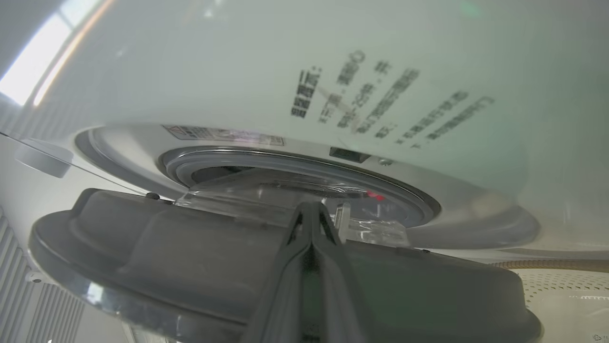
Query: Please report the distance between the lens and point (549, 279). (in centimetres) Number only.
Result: 31
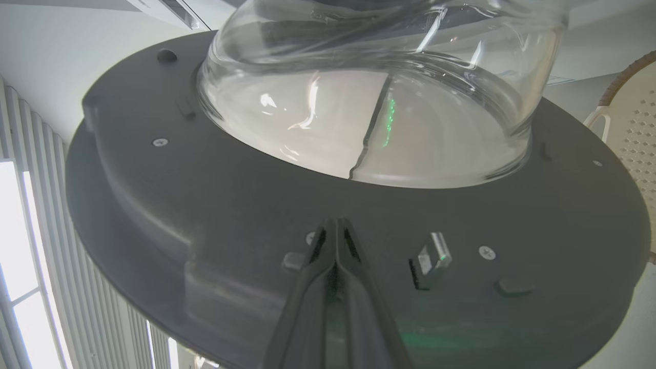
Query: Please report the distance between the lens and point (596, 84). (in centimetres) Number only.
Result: 47
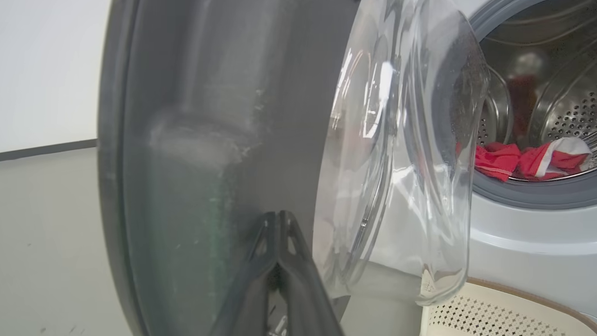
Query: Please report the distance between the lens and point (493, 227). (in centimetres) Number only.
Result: 50
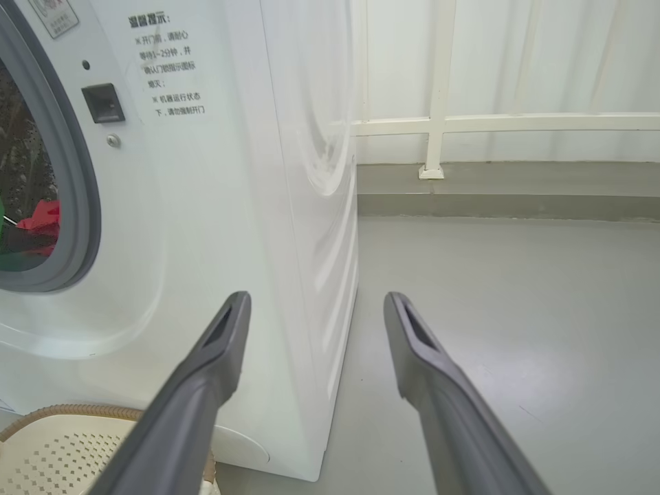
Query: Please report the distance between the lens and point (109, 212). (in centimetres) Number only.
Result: 23
